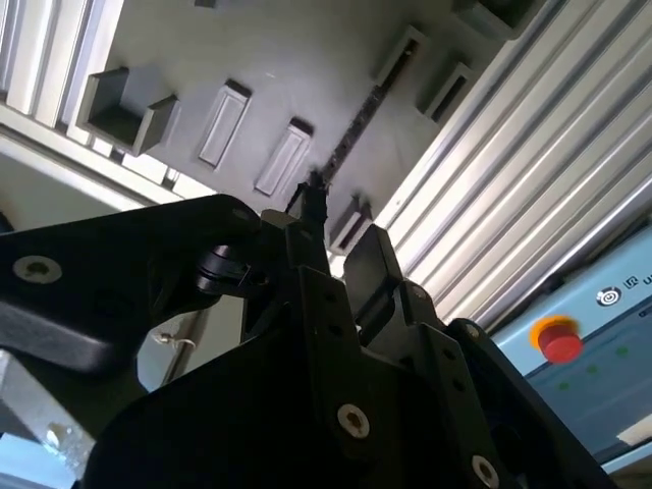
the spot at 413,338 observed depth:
98 millimeters
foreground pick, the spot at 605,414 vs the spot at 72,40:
the spot at 72,40
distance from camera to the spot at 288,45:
244 millimeters
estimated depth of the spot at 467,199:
301 millimeters
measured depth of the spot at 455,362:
89 millimeters
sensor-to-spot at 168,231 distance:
90 millimeters
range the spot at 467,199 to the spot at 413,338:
227 millimeters
